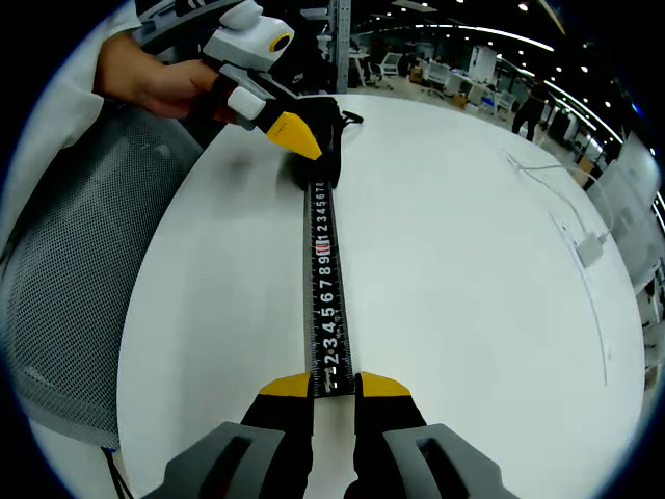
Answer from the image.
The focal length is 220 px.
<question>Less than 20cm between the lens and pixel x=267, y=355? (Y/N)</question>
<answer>Y.</answer>
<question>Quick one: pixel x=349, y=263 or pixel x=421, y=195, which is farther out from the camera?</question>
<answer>I'd go with pixel x=421, y=195.</answer>
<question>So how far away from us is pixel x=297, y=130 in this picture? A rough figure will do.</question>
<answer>That's 17cm.</answer>
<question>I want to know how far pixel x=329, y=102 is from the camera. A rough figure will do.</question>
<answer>19cm.</answer>
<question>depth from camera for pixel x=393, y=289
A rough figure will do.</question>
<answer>Pixel x=393, y=289 sits about 16cm away.</answer>
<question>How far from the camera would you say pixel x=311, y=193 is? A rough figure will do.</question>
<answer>Pixel x=311, y=193 sits about 19cm away.</answer>
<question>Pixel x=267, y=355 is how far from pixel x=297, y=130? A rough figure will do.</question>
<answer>Straight line: 18cm.</answer>
